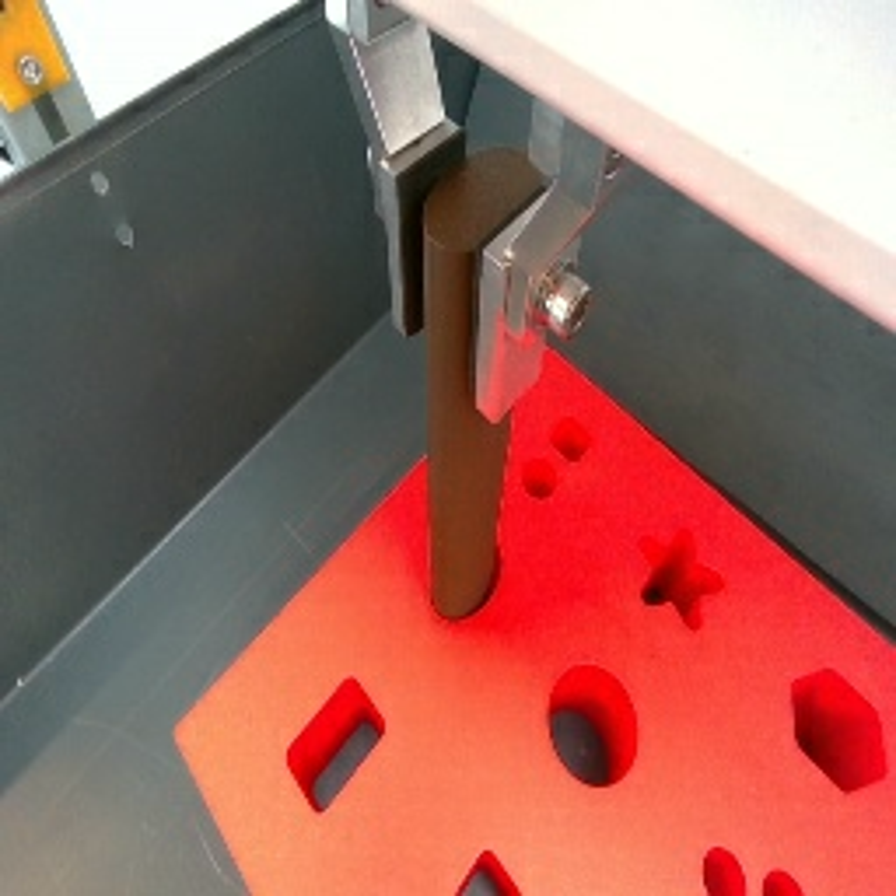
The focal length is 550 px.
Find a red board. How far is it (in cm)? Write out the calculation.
Position in the image: (743, 715)
Opposite edges: (271, 626), (862, 626)
Size in the image = 862 - 271 = 591 px
True size ≈ 24.9 cm
Distance from the camera = focal length * true size / size in the image = 550 * 24.9 / 591 = 23.2 cm
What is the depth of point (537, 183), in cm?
12.5
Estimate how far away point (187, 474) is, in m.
0.315
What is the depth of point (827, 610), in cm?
23.0
